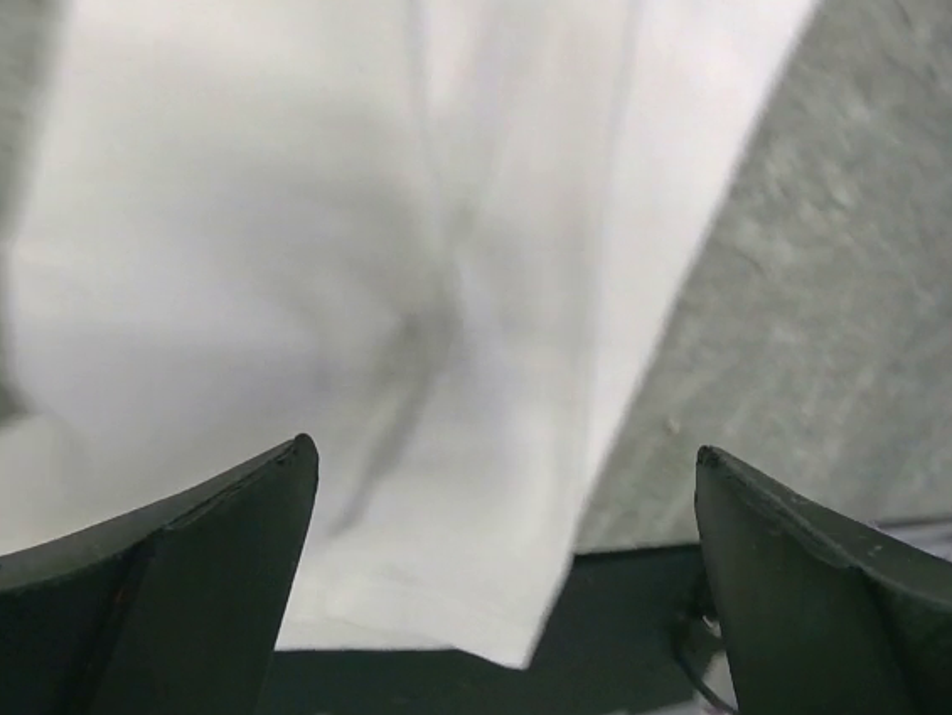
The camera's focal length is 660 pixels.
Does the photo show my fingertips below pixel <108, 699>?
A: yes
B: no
B
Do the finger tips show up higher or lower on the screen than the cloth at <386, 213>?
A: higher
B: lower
B
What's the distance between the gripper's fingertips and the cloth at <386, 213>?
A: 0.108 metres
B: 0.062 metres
A
